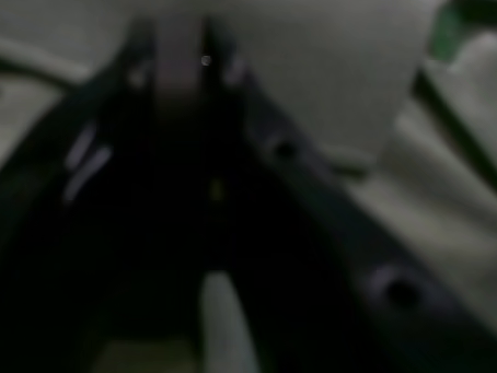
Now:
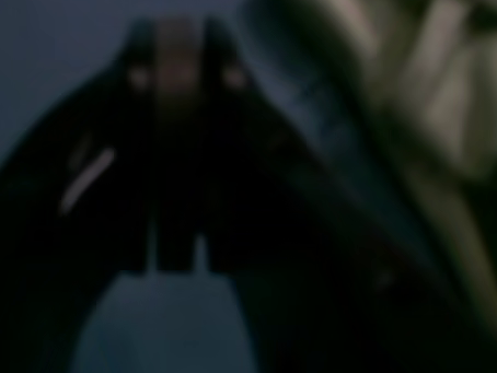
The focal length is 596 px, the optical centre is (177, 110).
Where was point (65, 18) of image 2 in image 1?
out of view
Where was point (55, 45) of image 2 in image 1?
out of view
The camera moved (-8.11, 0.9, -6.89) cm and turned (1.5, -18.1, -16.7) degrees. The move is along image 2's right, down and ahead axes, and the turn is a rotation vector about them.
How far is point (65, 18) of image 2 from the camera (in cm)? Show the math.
In image 1: out of view, so can't triangulate
Depth ≈ 18.2 cm
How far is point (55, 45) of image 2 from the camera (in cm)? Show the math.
In image 1: out of view, so can't triangulate
Depth ≈ 18.0 cm
